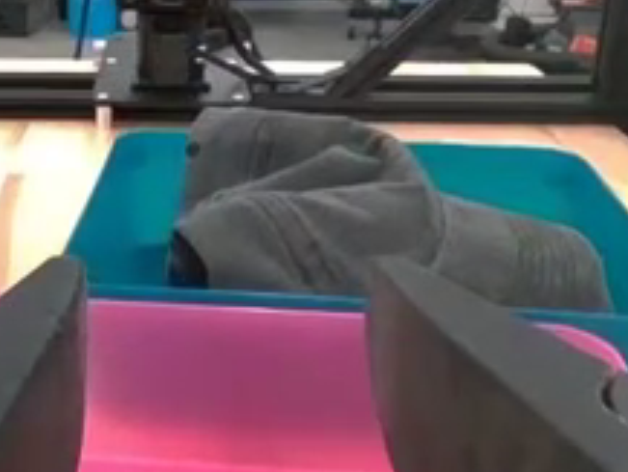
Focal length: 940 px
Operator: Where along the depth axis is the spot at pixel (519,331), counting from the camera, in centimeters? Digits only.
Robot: 8.8
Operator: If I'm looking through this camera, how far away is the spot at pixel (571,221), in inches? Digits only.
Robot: 20.4
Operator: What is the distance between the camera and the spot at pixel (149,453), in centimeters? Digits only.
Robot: 37.1
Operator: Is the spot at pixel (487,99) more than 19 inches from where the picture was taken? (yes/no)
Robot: yes
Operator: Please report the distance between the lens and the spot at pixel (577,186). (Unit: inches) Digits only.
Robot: 20.4
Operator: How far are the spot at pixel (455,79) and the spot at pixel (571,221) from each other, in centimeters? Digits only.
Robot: 36.4
